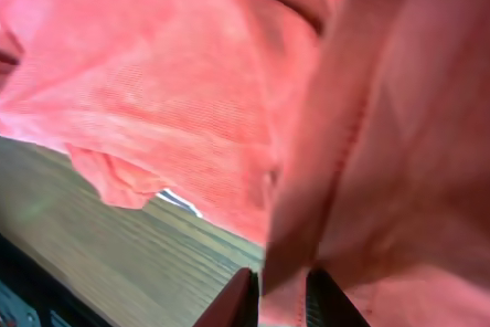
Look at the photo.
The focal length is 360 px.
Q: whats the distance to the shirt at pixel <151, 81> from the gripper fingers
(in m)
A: My estimate: 0.072 meters.
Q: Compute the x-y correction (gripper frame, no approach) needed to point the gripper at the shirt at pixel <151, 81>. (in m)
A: Move the gripper 0.040 meters left and 0.046 meters up.
